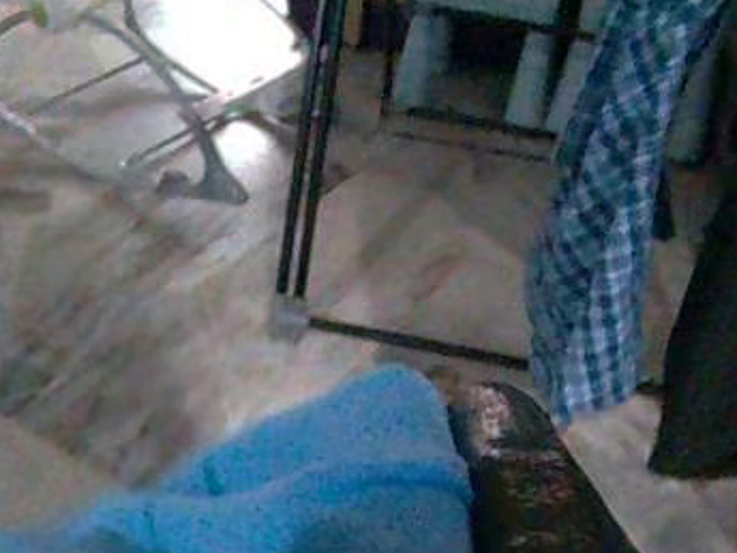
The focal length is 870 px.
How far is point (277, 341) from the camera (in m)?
1.256
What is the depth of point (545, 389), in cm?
82.5
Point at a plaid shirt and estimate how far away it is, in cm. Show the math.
Location: (618, 148)
Endpoints: (562, 134), (666, 160)
Span in pixels = √((666 - 562)² + (160 - 134)²) = 107 px
Real span ≈ 9.1 cm
Distance from the camera = focal length · real span / span in pixels = 870 · 9.1 / 107 = 74.0 cm
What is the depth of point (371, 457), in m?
0.078
